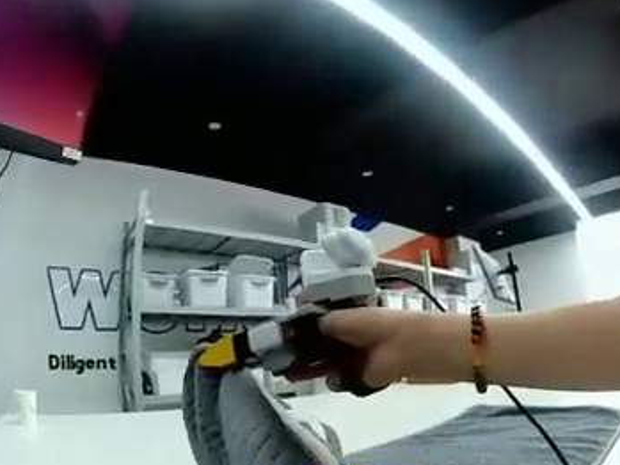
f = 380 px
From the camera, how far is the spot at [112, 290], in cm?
254.5 cm
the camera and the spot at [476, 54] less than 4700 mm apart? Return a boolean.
true
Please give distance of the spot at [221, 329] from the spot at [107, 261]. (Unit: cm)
108.5 cm
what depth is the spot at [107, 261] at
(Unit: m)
2.584 m
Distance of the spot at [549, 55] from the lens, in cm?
229.4 cm
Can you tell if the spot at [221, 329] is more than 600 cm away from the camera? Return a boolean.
false
